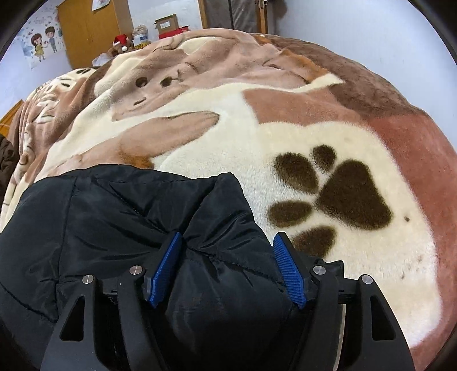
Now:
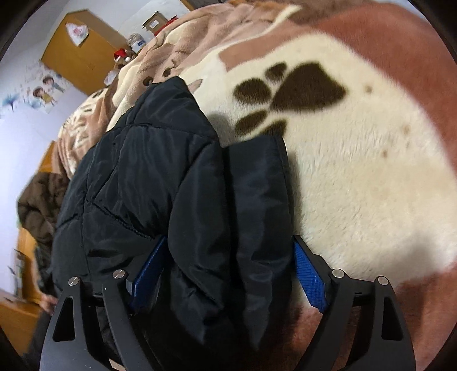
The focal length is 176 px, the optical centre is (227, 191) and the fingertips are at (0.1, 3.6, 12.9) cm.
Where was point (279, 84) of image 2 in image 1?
[327, 176]
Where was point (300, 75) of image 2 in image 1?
[350, 174]
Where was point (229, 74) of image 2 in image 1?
[263, 130]
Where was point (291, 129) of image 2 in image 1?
[339, 242]
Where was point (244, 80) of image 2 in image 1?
[288, 151]
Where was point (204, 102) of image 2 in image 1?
[231, 156]
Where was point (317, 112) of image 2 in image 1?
[366, 230]
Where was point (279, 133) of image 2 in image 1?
[326, 243]
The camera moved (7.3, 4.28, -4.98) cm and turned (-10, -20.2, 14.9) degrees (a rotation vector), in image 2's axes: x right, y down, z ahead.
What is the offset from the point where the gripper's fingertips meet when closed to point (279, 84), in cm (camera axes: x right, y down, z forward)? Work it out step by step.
In image 1: (327, 176)
Lens distortion: large, but it mostly cancels out here
Without the rotation = (327, 176) rotated by (10, 20.2, -14.9) degrees = (428, 87)
Shift in x = 428 - 279 = 149 px
Pixels from centre = 428 - 227 = 201 px
Depth = (focal length × move right - pixels from centre × move ahead) / shift = (176 × 7.3 - 201 × (-4.98)) / 149 = (1284.8 - (-1000.98)) / 149 = 2285.78 / 149 = 15.3 cm
Right of the camera ≈ 5.4 cm
Down from the camera ≈ -11.1 cm
From the fingertips = (right, down, depth) - fingertips = (5.4, -11.1, 15.3) - (0.1, 3.6, 12.9) = (5.3, -14.7, 2.4) cm
Between the fingers? no
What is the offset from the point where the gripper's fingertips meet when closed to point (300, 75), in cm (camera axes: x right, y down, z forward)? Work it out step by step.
In image 1: (350, 174)
Lens distortion: too large to triangulate
Estimated depth ≈ 13.1 cm
Right of the camera ≈ 7.0 cm
Down from the camera ≈ -11.2 cm
From the fingertips = (right, down, depth) - fingertips = (7.0, -11.2, 13.1) - (0.1, 3.6, 12.9) = (6.9, -14.8, 0.2) cm
Between the fingers? no
